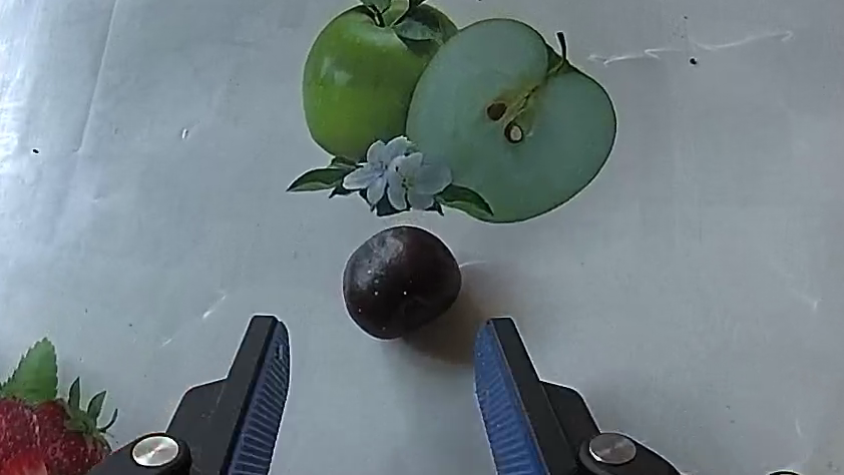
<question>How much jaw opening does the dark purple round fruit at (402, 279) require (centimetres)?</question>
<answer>From the image, the width of the dark purple round fruit at (402, 279) is estimated at 2.7 centimetres.</answer>
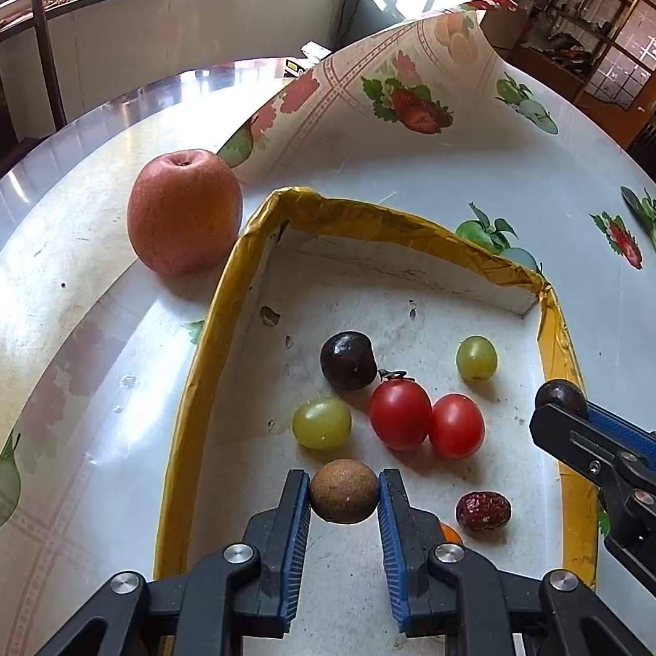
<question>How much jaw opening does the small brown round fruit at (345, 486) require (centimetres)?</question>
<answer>From the image, the width of the small brown round fruit at (345, 486) is estimated at 2.0 centimetres.</answer>
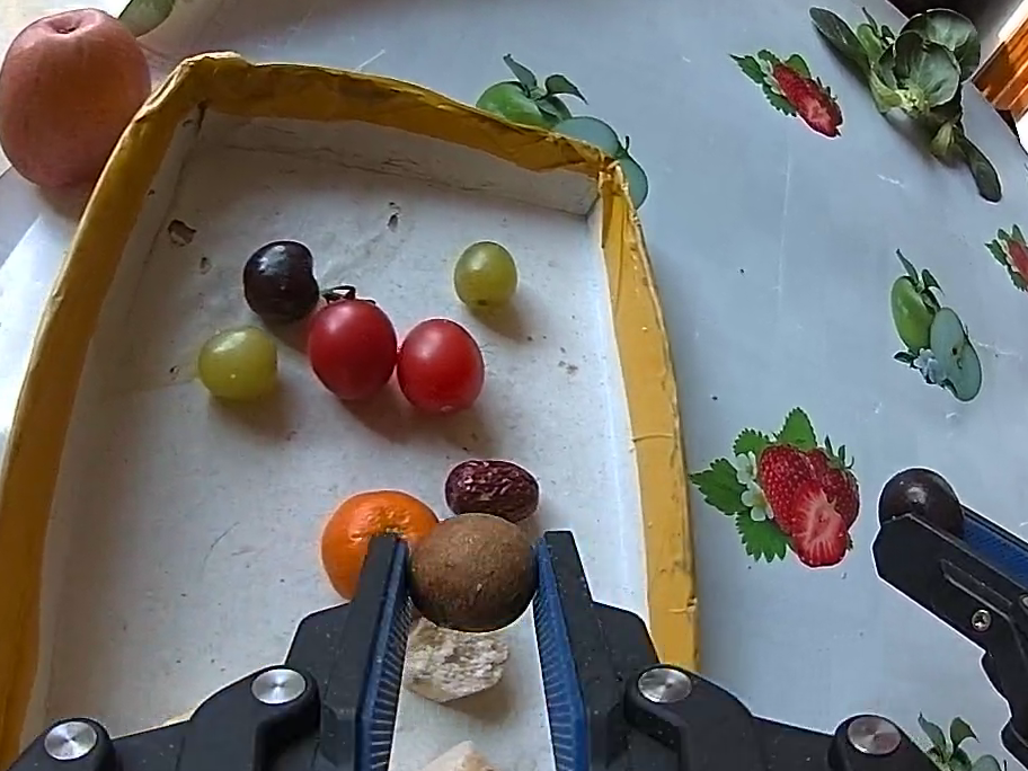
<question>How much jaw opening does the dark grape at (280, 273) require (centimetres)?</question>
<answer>From the image, the width of the dark grape at (280, 273) is estimated at 2.4 centimetres.</answer>
